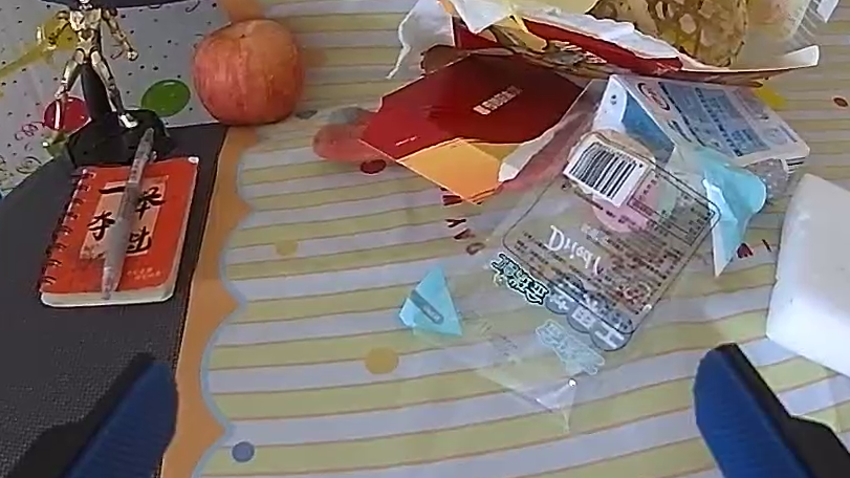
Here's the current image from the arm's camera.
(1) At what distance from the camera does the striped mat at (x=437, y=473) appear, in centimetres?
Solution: about 23.2 centimetres
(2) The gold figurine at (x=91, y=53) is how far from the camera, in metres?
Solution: about 0.371 metres
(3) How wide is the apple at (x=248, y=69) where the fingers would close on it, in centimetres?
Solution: about 7.4 centimetres
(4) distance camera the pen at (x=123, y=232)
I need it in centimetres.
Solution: about 31.8 centimetres
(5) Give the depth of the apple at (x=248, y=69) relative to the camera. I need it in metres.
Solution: about 0.393 metres
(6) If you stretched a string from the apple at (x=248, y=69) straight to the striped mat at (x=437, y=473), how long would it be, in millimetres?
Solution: about 271 millimetres
